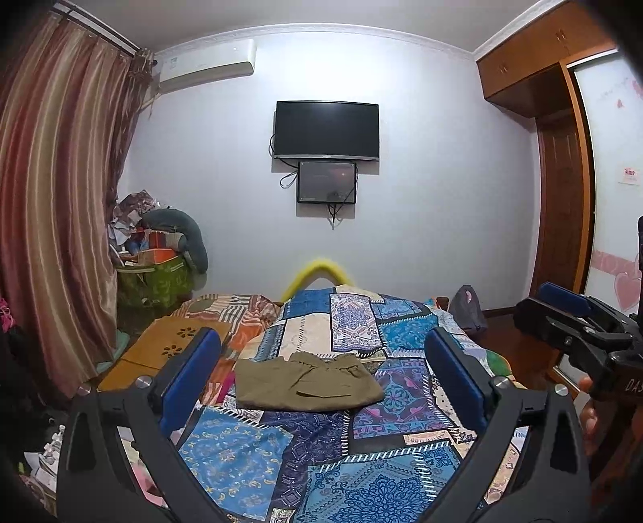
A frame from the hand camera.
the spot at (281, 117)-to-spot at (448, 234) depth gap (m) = 0.29
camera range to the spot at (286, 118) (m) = 1.49
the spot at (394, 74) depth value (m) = 1.48
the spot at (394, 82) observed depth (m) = 1.50
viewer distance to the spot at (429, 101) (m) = 1.53
